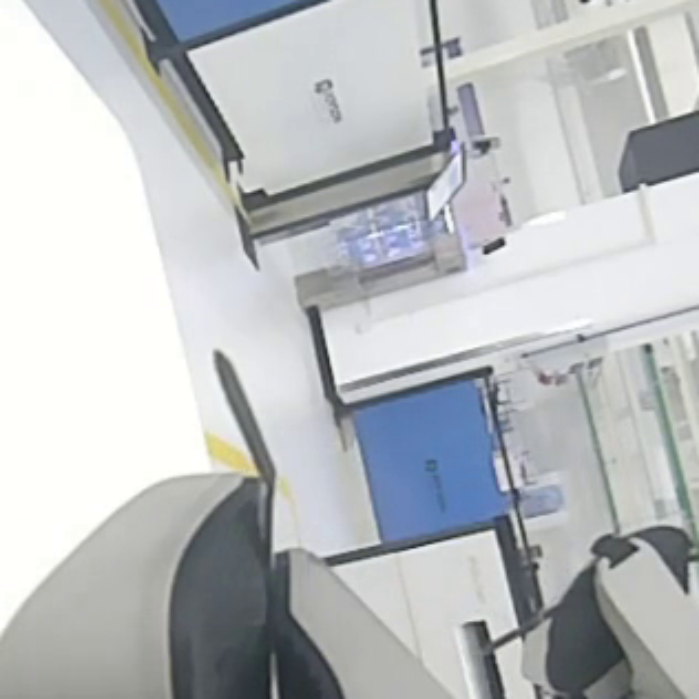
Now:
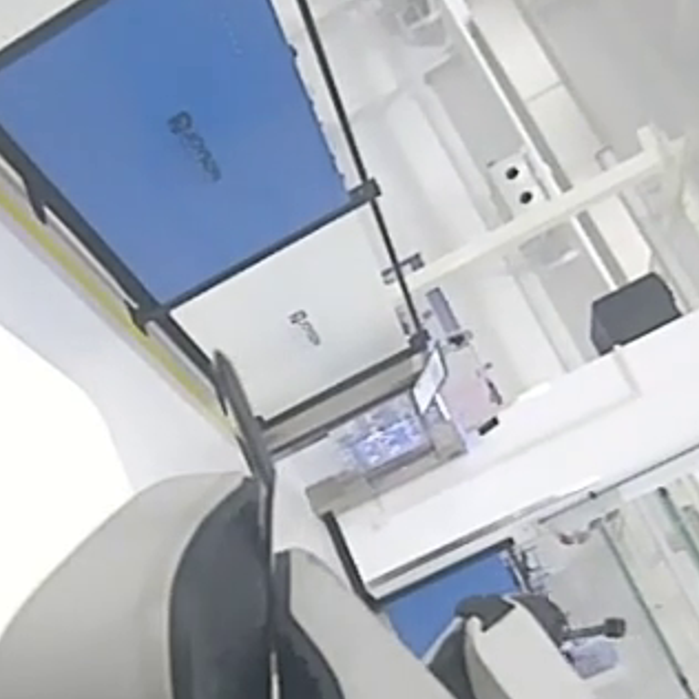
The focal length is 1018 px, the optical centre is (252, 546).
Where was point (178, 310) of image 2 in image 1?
[197, 52]
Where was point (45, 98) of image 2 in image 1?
out of view
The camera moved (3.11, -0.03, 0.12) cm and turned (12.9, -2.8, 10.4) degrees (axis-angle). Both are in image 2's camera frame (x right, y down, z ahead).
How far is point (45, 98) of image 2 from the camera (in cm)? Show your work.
In image 1: out of view, so can't triangulate
Depth by eye ≈ 313.4 cm
